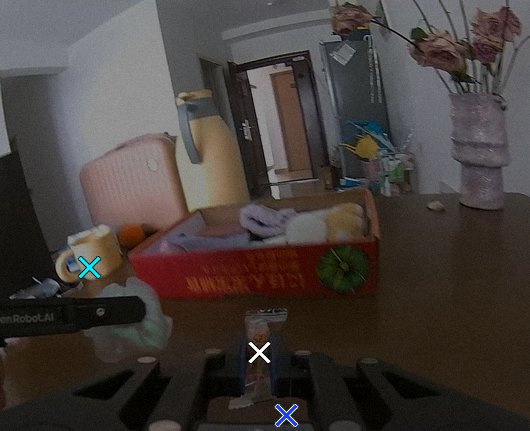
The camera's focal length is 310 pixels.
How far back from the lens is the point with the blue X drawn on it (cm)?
approximately 19.0 cm
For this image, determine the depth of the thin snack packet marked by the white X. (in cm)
approximately 12.0 cm
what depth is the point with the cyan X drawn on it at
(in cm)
approximately 53.1 cm
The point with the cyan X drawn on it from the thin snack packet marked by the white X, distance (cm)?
approximately 53.8 cm
